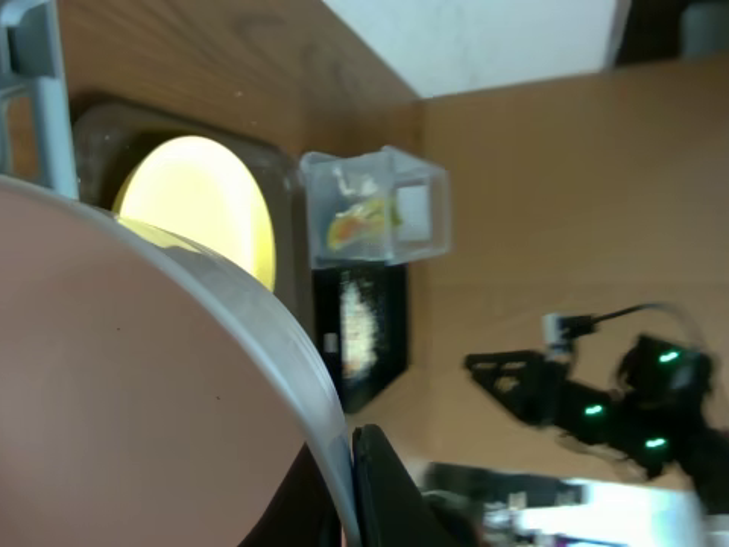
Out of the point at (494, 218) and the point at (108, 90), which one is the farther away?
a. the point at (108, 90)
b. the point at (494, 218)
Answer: b. the point at (494, 218)
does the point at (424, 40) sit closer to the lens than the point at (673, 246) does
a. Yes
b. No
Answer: a. Yes
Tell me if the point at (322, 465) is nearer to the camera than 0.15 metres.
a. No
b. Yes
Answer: b. Yes
